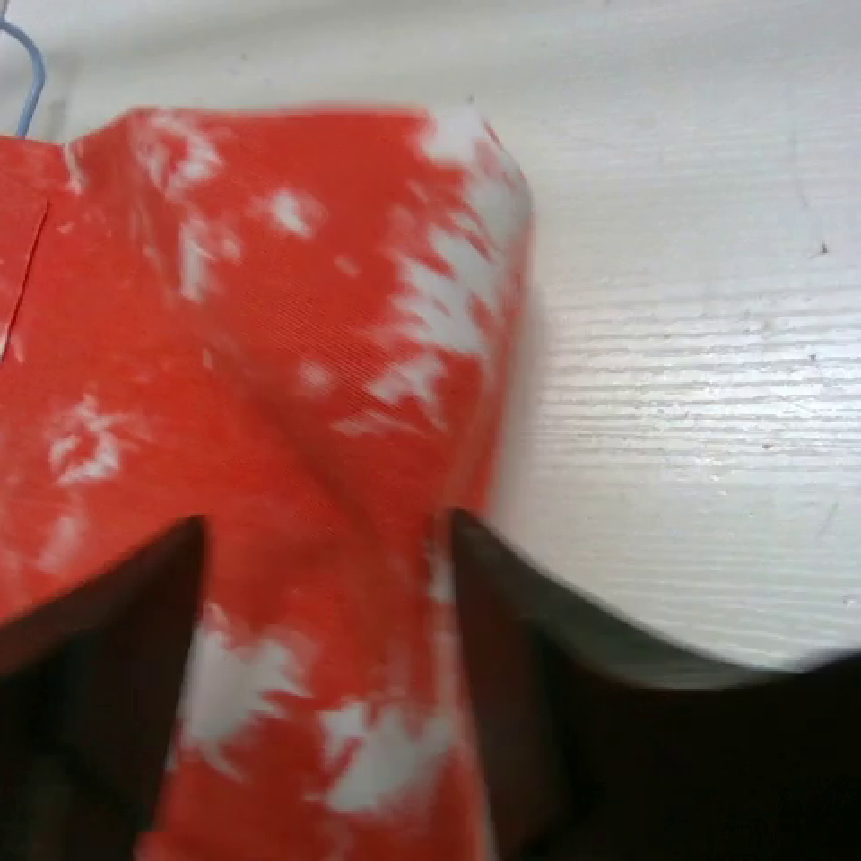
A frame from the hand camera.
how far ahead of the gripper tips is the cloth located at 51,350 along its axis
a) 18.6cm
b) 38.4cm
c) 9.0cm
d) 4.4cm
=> c) 9.0cm
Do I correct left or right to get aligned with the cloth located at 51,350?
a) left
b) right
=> a) left
